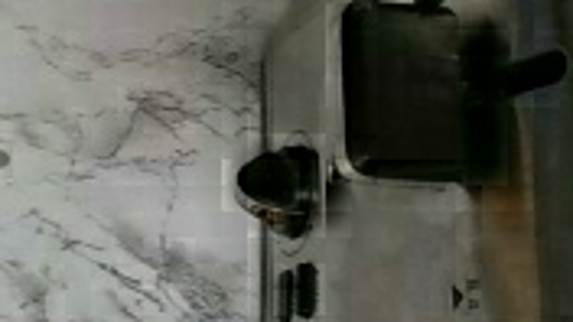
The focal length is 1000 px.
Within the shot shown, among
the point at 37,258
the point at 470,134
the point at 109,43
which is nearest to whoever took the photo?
the point at 470,134

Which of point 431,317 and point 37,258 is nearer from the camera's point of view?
point 431,317

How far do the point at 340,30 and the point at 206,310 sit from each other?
0.154 m

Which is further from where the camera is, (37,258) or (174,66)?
(174,66)

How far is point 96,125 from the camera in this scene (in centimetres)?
34.3

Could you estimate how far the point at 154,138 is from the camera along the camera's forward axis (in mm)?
350

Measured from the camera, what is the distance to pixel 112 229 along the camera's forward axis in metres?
0.336

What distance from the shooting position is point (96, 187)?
338 millimetres

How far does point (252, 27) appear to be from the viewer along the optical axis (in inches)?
14.70

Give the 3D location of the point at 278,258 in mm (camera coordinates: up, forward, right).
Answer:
(-30, 313, -3)

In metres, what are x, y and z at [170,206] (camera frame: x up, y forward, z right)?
(-0.016, 0.345, -0.040)

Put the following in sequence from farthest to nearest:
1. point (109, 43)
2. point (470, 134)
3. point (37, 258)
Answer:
point (109, 43)
point (37, 258)
point (470, 134)

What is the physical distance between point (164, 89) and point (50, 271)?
0.077 metres

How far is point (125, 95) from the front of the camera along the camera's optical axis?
0.349m

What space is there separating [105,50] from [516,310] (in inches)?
7.67

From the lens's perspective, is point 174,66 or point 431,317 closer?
point 431,317

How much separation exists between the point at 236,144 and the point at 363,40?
0.509 ft

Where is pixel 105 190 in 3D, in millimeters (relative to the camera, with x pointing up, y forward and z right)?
(-10, 339, -61)

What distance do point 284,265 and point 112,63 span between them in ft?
0.326

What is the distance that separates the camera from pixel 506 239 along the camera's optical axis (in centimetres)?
21.0

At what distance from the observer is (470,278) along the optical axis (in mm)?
215

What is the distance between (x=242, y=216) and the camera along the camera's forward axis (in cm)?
35.4
